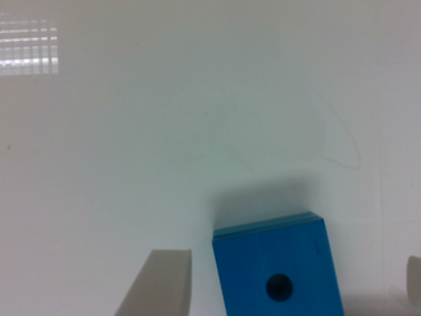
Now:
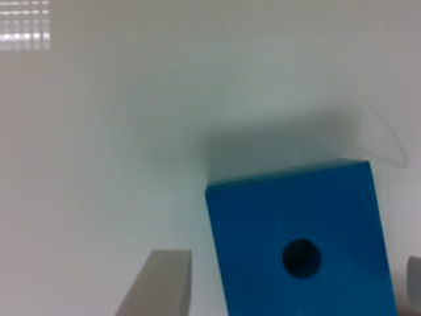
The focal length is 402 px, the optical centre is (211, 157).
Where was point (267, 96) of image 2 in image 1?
[255, 168]
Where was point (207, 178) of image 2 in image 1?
[213, 226]
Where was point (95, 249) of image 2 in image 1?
[132, 279]
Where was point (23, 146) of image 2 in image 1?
[81, 206]
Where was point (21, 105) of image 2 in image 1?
[80, 177]
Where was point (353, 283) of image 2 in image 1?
[315, 304]
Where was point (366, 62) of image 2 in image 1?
[325, 144]
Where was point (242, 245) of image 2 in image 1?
[238, 278]
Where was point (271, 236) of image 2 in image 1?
[258, 271]
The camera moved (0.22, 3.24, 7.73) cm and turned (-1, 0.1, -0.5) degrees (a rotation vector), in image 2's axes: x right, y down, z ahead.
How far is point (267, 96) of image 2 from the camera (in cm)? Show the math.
In image 1: (255, 168)
Lens distortion: small
Corrected for the turn = (255, 168) rotated by (1, -0.1, 0.5) degrees = (254, 161)
Parallax in y = 161 - 96 = 65 px
Pixels from centre = 161 - 157 = 4 px
Depth = (focal length × move down - pixels from centre × move ahead) / parallax = (402 × 3.24 - 4 × 7.73) / 65 = (1302.48 - 30.92) / 65 = 1271.56 / 65 = 19.6 cm
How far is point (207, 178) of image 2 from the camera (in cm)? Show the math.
In image 1: (213, 226)
Lens distortion: small
Corrected for the turn = (213, 226) rotated by (1, -0.1, 0.5) degrees = (212, 219)
Parallax in y = 219 - 178 = 41 px
Pixels from centre = 219 - 157 = 62 px
Depth = (focal length × move down - pixels from centre × move ahead) / parallax = (402 × 3.24 - 62 × 7.73) / 41 = (1302.48 - 479.26) / 41 = 823.22 / 41 = 20.1 cm
